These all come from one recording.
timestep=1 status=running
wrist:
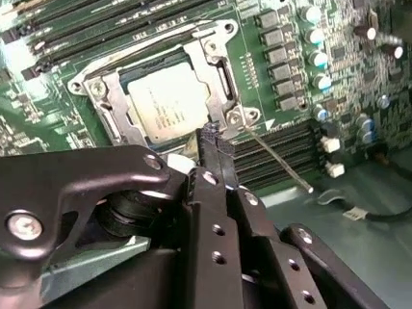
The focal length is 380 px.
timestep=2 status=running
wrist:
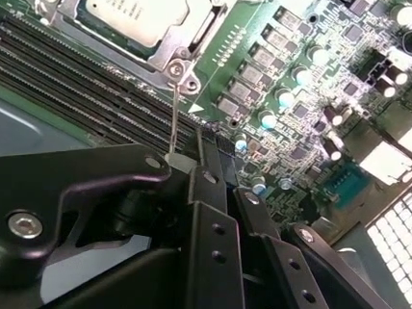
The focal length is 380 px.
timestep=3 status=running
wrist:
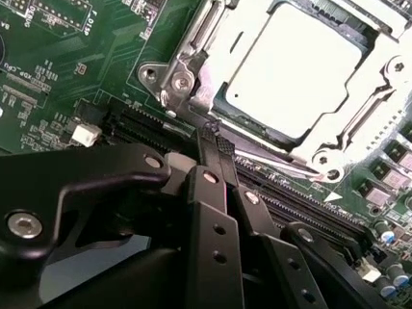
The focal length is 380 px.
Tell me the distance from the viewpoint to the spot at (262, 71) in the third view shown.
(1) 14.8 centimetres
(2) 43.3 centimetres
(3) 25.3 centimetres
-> (1)
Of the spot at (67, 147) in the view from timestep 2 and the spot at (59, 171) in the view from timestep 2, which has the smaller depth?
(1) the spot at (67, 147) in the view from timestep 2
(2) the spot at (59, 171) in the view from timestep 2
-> (2)
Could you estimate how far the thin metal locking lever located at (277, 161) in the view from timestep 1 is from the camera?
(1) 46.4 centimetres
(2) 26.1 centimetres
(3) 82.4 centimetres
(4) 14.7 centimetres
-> (2)
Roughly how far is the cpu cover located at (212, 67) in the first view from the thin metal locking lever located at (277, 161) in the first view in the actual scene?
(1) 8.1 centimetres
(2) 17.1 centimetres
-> (1)
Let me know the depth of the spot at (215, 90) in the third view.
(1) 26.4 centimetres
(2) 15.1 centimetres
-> (2)
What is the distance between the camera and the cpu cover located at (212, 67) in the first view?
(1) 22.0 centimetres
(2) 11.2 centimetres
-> (1)
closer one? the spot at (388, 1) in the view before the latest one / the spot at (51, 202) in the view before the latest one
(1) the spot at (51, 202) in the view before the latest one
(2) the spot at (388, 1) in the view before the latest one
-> (1)
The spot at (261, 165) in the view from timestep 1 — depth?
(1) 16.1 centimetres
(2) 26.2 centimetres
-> (2)
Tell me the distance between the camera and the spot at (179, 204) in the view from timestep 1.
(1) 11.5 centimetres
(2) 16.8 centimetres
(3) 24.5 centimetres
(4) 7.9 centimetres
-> (1)
